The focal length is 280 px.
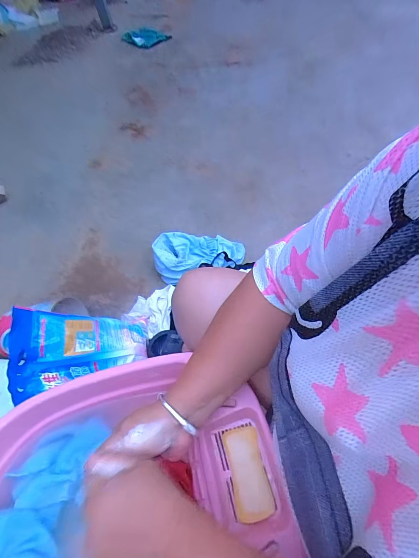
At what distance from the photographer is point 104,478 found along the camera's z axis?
262mm

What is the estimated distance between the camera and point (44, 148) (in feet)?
5.35

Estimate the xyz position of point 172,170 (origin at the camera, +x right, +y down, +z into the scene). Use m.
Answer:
(-0.186, -0.540, 1.412)

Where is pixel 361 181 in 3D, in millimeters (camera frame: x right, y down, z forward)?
(125, -80, 233)

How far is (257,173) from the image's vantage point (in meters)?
1.27

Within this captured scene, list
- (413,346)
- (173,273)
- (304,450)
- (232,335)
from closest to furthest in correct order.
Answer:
(413,346) → (304,450) → (232,335) → (173,273)

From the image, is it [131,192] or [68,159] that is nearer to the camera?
[131,192]

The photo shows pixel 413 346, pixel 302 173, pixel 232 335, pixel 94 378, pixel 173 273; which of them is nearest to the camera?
pixel 413 346

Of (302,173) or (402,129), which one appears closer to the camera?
(302,173)

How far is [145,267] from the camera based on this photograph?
1.01 metres

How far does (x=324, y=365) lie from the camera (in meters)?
0.23

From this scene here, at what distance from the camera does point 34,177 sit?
4.608 ft

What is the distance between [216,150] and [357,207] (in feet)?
4.65

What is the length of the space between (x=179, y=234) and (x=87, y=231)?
1.485 ft

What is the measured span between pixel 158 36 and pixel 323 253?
276.8 centimetres

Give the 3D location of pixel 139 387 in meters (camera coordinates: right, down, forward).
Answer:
(-0.117, 0.181, 0.474)

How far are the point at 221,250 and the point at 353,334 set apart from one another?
0.82 metres

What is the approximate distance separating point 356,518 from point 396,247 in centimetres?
18.9

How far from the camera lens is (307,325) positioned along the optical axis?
268 millimetres

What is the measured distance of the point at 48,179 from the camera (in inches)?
55.26

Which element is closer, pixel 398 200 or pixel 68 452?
pixel 398 200

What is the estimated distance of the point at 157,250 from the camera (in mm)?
1015

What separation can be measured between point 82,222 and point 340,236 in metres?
1.22
